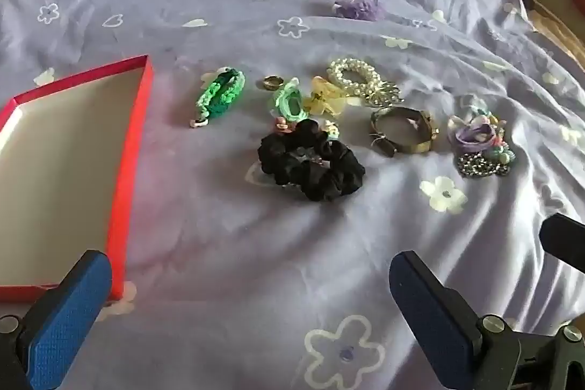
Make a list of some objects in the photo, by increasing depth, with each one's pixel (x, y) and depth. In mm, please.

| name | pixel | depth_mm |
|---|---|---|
| black scrunchie | [344, 175] | 222 |
| purple hair tie | [470, 138] | 256 |
| brown bracelet | [423, 122] | 270 |
| green braided hair tie | [288, 100] | 310 |
| pearl bracelet | [373, 81] | 330 |
| green braided hair tie | [229, 83] | 345 |
| gold ring | [272, 83] | 347 |

